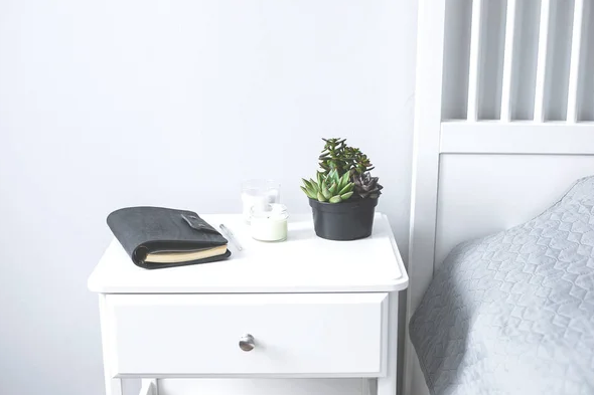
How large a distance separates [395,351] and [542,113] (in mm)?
576

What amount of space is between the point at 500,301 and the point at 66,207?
3.14 feet

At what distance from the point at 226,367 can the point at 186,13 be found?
74 centimetres

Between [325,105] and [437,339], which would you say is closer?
[437,339]

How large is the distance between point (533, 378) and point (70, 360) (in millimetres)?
1108

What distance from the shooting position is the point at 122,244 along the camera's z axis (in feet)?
4.20

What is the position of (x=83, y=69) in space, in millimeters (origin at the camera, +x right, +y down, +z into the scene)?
(-446, -267, 1589)

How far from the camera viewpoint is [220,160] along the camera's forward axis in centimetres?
163

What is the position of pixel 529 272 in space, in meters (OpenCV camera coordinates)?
(0.37, 0.12, 1.20)

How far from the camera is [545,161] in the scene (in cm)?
150

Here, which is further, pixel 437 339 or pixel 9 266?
pixel 9 266

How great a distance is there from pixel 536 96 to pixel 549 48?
4.6 inches

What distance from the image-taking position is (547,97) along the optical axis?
1.55 m

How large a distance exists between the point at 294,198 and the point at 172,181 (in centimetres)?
26

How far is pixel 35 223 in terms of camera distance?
1.67 m

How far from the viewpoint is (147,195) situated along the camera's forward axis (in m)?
1.65

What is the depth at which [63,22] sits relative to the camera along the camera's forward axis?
5.14ft

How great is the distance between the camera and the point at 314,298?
120 cm

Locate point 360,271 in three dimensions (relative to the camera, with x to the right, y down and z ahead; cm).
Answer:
(10, 12, 123)

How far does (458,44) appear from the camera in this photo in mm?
1547

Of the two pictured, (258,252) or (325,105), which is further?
(325,105)
